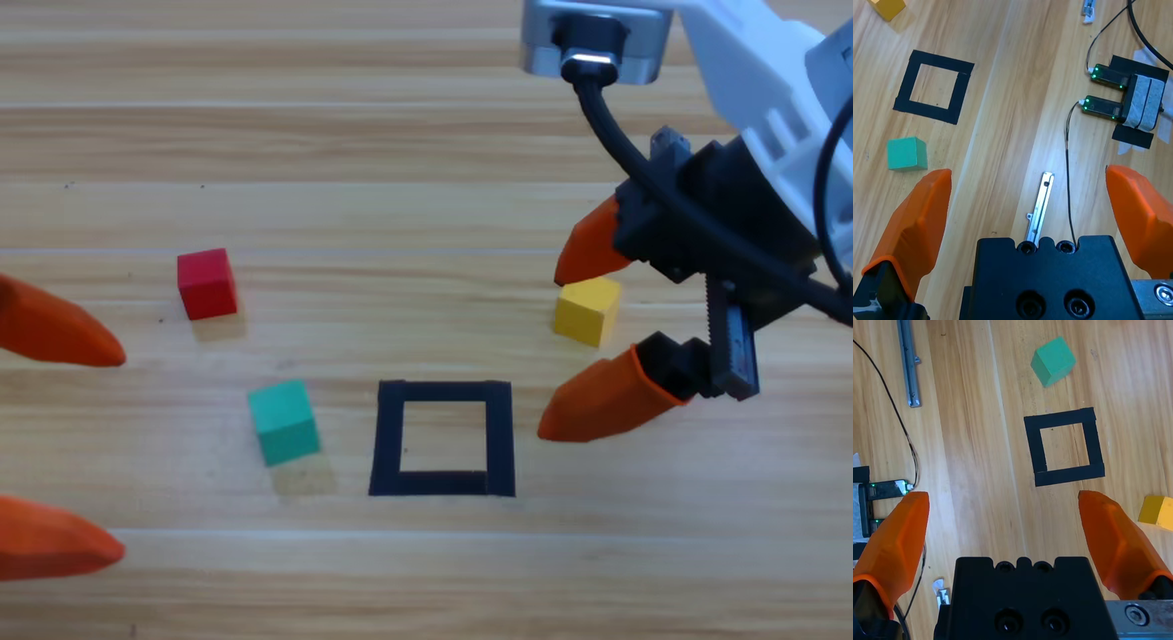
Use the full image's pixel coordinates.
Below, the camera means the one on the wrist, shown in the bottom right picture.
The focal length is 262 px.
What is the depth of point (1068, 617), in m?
0.065
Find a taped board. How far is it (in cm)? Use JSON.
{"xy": [861, 503], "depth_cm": 34.5}
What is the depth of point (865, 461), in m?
0.366
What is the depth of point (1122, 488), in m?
0.375
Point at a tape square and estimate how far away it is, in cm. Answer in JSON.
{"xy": [1064, 447], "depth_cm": 37.5}
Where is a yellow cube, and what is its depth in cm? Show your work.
Location: (1164, 513)
Edges: (1160, 527), (1169, 497)
Span in the image = sqrt((1169 - 1160)^2 + (527 - 497)^2) = 31 px
Actual span ≈ 4.0 cm
Depth = focal length * actual span / span in the image = 262 * 4.0 / 31 = 33.8 cm
